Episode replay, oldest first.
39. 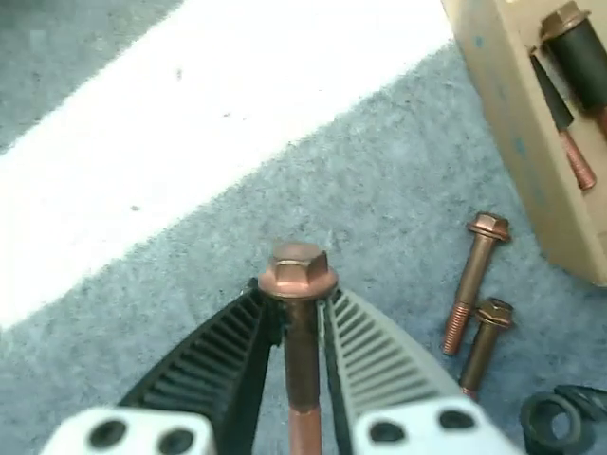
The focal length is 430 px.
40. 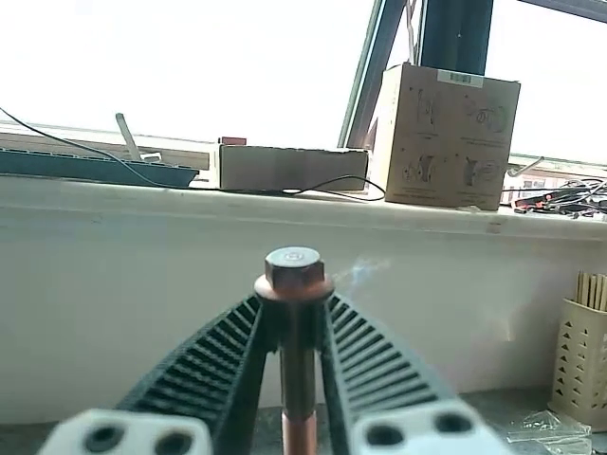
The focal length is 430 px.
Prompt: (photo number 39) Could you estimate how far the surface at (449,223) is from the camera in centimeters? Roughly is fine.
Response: around 22 centimeters

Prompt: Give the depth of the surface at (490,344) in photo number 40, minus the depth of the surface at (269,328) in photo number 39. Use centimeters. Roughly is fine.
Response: 51 centimeters

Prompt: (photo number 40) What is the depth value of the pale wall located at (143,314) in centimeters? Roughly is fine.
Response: around 48 centimeters

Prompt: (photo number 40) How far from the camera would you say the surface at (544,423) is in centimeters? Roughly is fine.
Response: around 55 centimeters

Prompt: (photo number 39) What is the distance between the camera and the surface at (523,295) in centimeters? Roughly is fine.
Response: around 22 centimeters

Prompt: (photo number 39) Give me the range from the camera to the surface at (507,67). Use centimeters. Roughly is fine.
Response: around 17 centimeters

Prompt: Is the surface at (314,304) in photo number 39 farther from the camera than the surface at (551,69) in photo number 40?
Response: no

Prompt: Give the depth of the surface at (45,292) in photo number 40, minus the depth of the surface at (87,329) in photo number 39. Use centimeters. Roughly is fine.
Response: 21 centimeters

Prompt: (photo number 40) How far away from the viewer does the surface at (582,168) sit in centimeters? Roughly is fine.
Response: around 134 centimeters

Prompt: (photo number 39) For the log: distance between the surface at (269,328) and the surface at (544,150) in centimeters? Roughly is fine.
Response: around 12 centimeters

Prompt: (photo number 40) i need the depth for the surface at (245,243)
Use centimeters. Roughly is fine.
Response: around 50 centimeters

